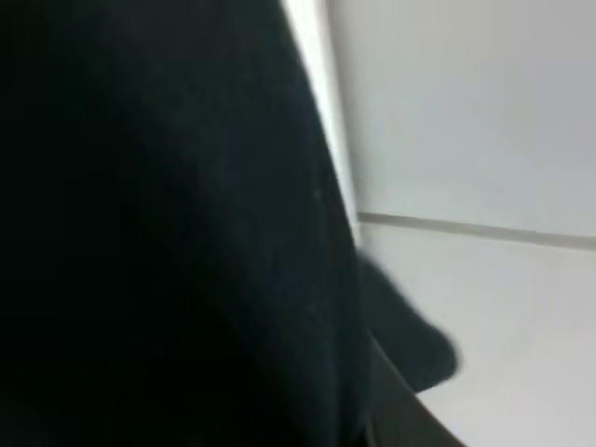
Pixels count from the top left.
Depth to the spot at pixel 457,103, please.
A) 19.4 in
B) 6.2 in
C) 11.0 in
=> C
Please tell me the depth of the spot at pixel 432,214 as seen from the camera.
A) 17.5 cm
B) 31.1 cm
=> B
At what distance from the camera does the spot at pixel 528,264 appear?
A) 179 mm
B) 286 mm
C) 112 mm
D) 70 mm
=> B
